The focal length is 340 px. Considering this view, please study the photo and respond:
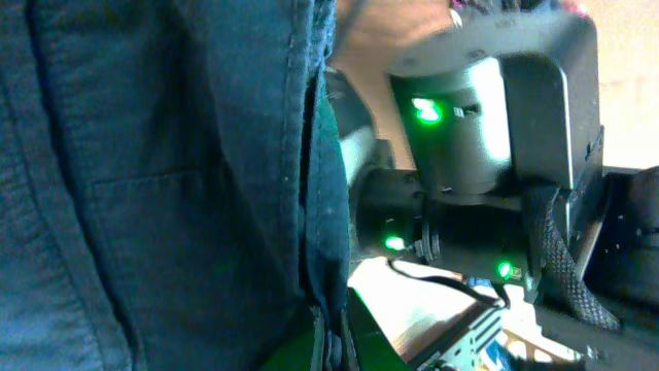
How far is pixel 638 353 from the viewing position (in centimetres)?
10.2

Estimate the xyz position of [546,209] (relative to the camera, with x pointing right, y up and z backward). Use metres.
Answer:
(0.074, -0.008, -0.115)

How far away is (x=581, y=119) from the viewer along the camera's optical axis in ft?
0.36

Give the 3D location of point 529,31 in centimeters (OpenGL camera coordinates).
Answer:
(6.2, 4.9, -10.4)

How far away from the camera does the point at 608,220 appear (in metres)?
0.13

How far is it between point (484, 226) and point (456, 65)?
0.08 m

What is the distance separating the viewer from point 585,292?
0.11 meters

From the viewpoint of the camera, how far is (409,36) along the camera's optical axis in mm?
408

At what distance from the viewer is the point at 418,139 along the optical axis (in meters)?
0.13

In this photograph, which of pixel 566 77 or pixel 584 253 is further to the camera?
pixel 584 253

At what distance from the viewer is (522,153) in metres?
0.12

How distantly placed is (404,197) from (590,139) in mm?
82

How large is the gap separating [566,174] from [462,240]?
0.181 feet

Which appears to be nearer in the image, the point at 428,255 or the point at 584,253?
the point at 584,253

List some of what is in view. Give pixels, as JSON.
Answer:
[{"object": "navy cloth", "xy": [154, 176]}]

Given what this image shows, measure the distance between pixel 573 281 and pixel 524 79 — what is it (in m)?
0.07

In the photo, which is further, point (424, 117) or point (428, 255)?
point (428, 255)

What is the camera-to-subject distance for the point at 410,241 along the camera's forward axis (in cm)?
17.2
